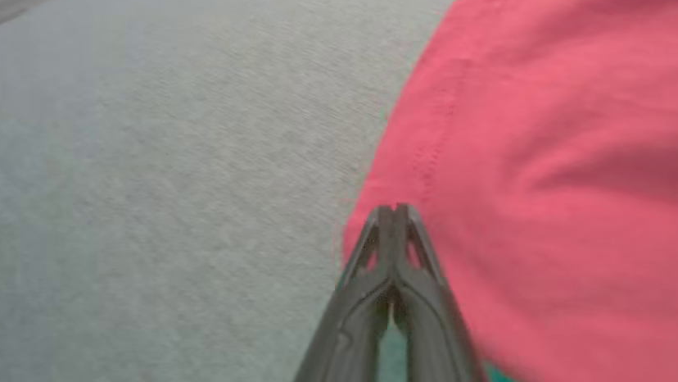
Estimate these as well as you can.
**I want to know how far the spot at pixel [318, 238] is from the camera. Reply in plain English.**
It's about 146 mm away.

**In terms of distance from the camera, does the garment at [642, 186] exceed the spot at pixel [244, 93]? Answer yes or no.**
no

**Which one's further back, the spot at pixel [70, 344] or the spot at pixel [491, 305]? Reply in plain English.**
The spot at pixel [70, 344] is the more distant one.

